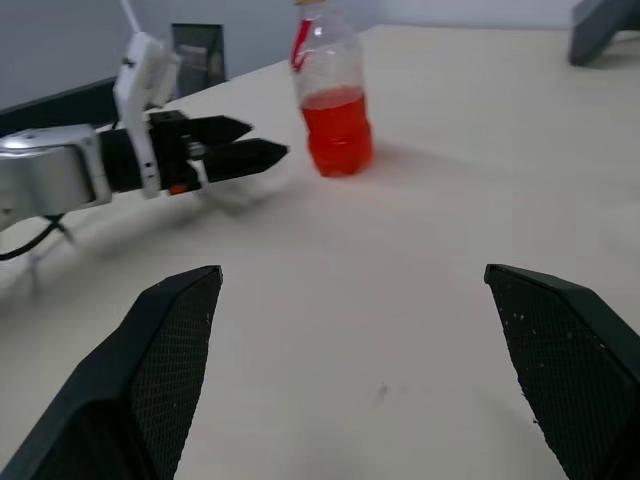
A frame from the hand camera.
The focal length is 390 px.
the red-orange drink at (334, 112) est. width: 0.055 metres
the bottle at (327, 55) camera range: 0.306 metres
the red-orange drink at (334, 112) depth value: 0.329 metres
